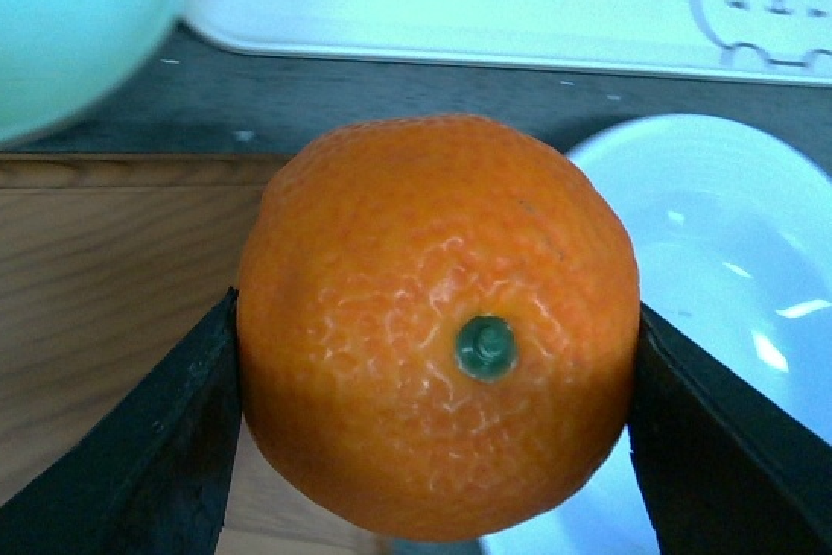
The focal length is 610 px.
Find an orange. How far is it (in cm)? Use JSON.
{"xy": [438, 324], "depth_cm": 7.9}
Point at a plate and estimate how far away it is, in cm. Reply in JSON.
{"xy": [727, 295], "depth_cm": 25.3}
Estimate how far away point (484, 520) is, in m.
0.085
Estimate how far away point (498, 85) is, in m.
0.253
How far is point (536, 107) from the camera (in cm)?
25.7
